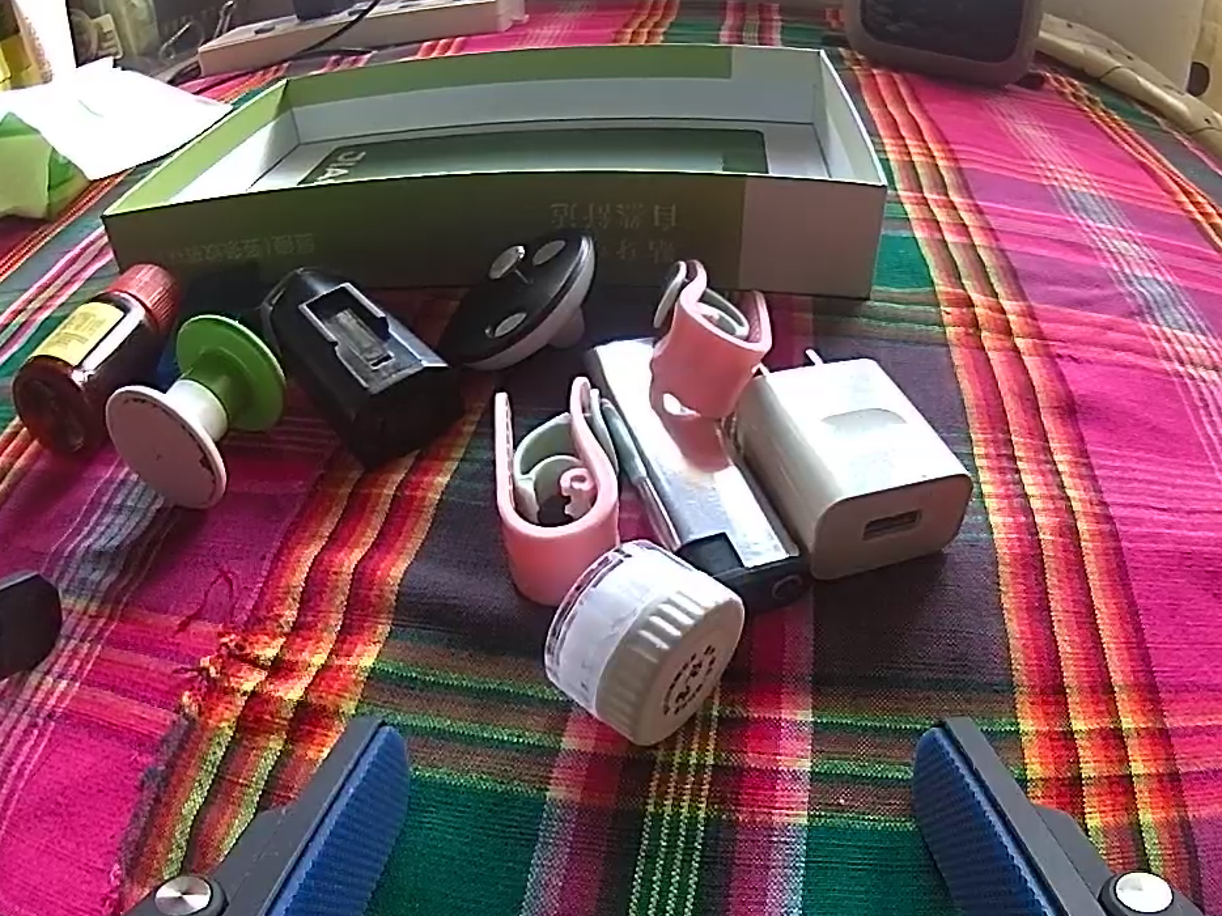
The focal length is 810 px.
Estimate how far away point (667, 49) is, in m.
0.292
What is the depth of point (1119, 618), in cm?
13.9
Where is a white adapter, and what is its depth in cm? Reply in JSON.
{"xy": [866, 484], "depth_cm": 13.6}
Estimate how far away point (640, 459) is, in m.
0.158
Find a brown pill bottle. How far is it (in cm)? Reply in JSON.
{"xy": [110, 342], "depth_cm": 17.0}
